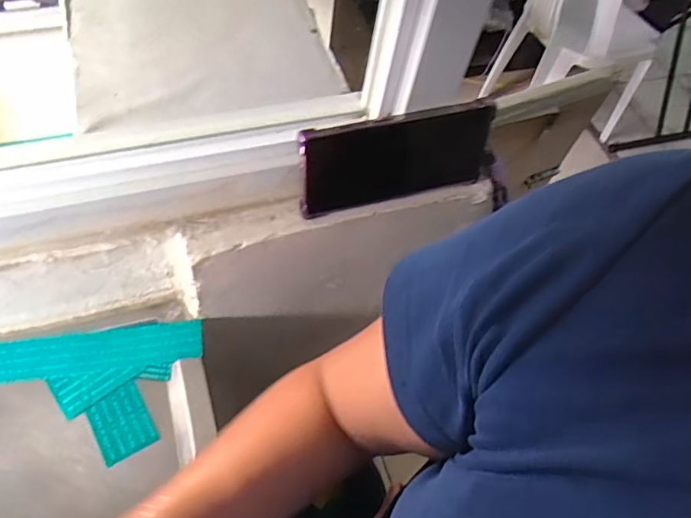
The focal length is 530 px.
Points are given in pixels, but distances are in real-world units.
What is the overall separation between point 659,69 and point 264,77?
2047 millimetres

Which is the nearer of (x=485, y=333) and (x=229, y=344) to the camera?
(x=485, y=333)

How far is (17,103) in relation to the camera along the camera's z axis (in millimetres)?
1220

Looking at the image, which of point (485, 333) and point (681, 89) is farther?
point (681, 89)

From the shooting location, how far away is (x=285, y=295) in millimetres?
546

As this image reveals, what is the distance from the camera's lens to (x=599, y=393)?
184mm

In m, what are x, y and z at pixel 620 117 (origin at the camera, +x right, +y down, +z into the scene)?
(0.993, -0.515, 2.007)

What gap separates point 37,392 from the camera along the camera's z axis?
1.544 ft

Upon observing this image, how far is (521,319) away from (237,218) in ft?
0.99

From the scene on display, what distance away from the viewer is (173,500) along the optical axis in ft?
1.17

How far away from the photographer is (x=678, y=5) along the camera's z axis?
2234 millimetres

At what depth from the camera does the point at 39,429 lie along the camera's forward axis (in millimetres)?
454

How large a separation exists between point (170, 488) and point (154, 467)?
0.346 feet

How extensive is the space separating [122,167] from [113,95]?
0.28 m

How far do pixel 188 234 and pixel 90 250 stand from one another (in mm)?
80

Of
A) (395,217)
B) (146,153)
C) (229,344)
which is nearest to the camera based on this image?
(146,153)

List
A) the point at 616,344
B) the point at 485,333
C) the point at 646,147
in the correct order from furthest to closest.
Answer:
1. the point at 646,147
2. the point at 485,333
3. the point at 616,344

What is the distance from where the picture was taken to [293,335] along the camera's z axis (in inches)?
26.16

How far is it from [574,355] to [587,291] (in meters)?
0.02

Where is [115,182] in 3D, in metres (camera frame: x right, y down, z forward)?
(-0.180, -0.060, 0.403)

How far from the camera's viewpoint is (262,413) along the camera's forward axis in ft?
1.25

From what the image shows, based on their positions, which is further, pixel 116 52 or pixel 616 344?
pixel 116 52

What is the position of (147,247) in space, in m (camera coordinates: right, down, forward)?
(-0.170, -0.010, 0.444)
